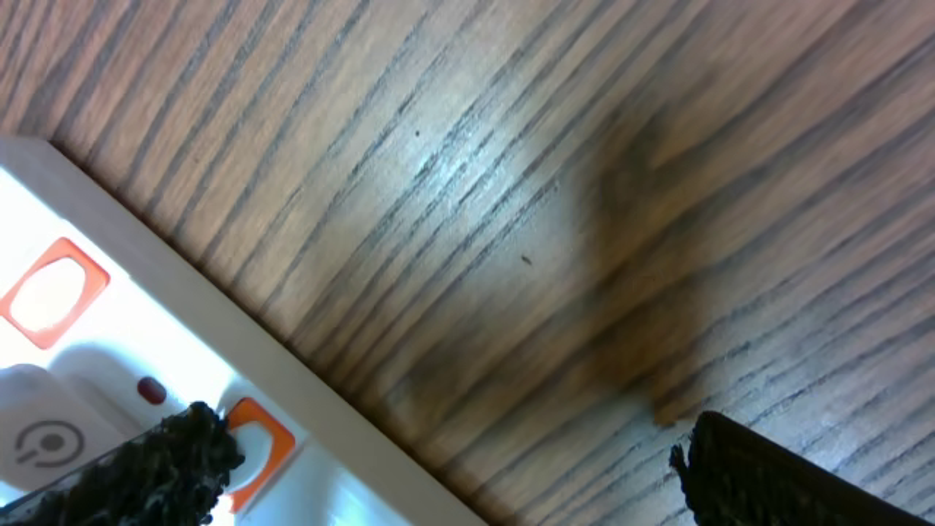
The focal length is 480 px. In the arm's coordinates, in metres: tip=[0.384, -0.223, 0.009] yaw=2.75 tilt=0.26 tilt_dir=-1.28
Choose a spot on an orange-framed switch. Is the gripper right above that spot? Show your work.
Orange-framed switch: at (63, 253)
Spot straight below the gripper: (475, 389)
Offset right in the image ≈ -0.088 m
Offset up in the image ≈ 0.033 m
Image right, in the arm's axes = (cos(yaw), sin(yaw)) = (cos(2.75), sin(2.75)) = (-0.924, 0.382)
Image up, in the arm's axes = (-sin(yaw), cos(yaw)) = (-0.382, -0.924)
Move = offset right × image right + offset up × image up = -0.088 × (-0.924, 0.382) + 0.033 × (-0.382, -0.924) = (0.069, -0.064) m
New position = tip + move = (0.384, -0.223) + (0.069, -0.064) = (0.453, -0.287) m
Length of the move = √(0.069² + (-0.064)²) = 0.094 m
Lined up (within 0.02 m)? 0.094 ≥ 0.02, so no
